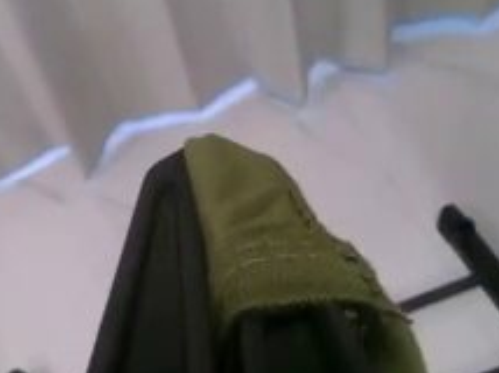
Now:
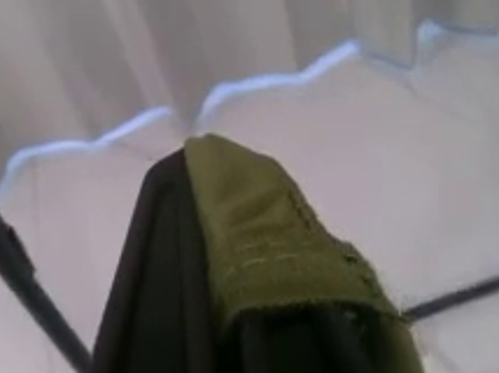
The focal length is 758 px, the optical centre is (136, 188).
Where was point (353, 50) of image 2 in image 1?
[252, 87]
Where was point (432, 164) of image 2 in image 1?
[319, 201]
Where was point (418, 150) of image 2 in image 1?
[307, 187]
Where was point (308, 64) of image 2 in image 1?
[209, 102]
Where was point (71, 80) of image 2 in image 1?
out of view
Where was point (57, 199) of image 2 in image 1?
out of view
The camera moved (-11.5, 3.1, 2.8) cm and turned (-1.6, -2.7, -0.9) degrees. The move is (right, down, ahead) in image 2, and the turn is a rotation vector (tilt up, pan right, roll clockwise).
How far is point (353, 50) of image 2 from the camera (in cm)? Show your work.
Same point in image 1: (252, 87)
Lens distortion: small
With the camera's turn undone = (252, 87) rotated by (1.6, 2.7, 0.9) degrees = (291, 67)
Parallax in x = 291 − 353 = -62 px
Pixels from centre = 291 − 136 = 155 px
Depth = (focal length × move right − pixels from centre × move ahead) / parallax = (758 × (-11.5) − 155 × 2.8) / (-62) = (-8717 − 434) / (-62) = -9151 / (-62) = 147.6 cm
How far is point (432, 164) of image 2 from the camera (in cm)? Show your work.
Same point in image 1: (319, 201)
Lens distortion: small
With the camera's turn undone = (319, 201) rotated by (1.6, 2.7, 0.9) degrees = (357, 183)
Parallax in x = 357 − 432 = -75 px
Pixels from centre = 357 − 136 = 221 px
Depth = (focal length × move right − pixels from centre × move ahead) / parallax = (758 × (-11.5) − 221 × 2.8) / (-75) = (-8717 − 618.8) / (-75) = -9335.8 / (-75) = 124.5 cm
